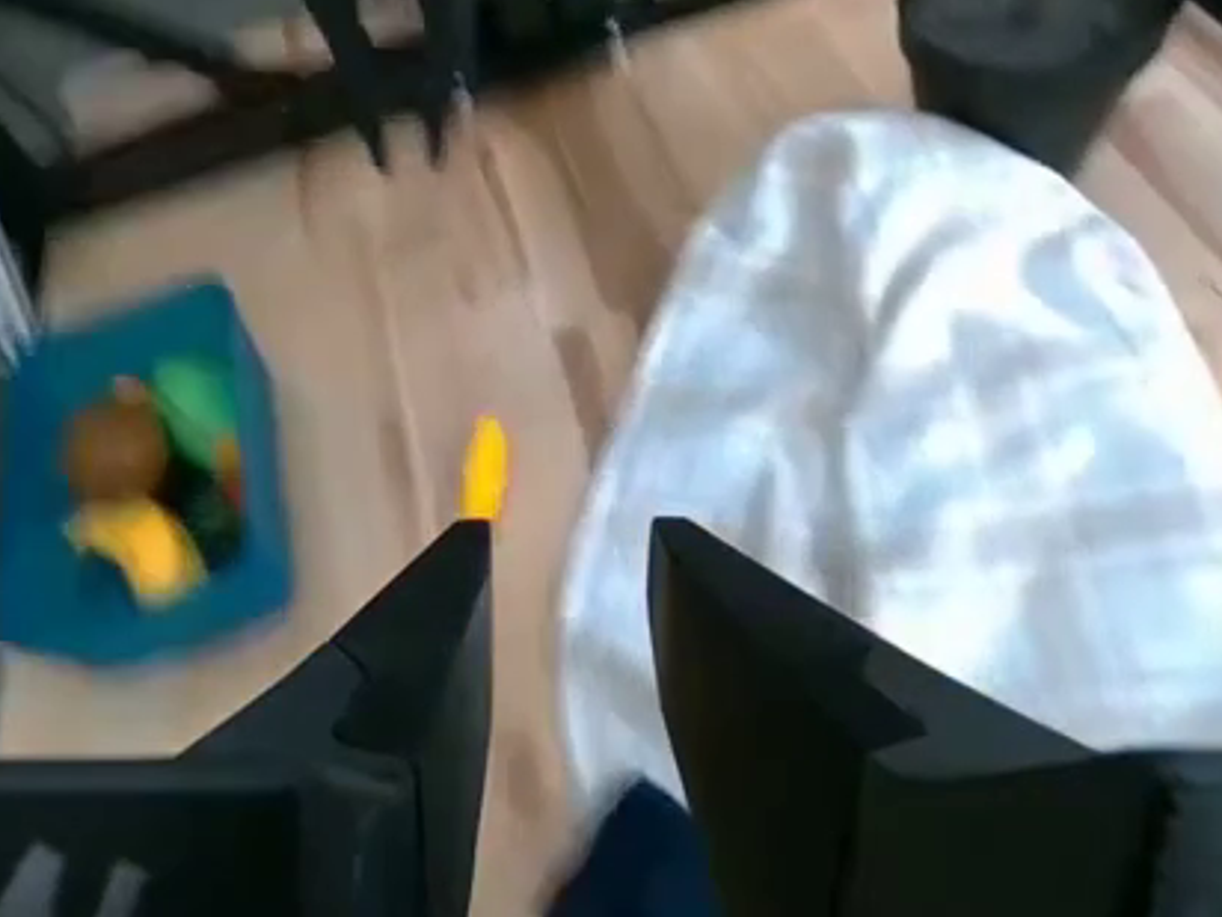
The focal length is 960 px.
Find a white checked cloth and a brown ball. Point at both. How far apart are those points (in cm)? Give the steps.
White checked cloth: at (923, 405), depth ≈ 41.9 cm
Brown ball: at (111, 437), depth ≈ 46.3 cm
Gap across the image ≈ 37.4 cm
Depth gap = 46.3 - 41.9 = 4.4 cm
Total distance = √(gap across the image² + depth gap²) = √(37.4² + 4.4²) = 37.7 cm
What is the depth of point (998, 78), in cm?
42.7
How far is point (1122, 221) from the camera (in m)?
0.48
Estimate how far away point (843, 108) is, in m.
0.57
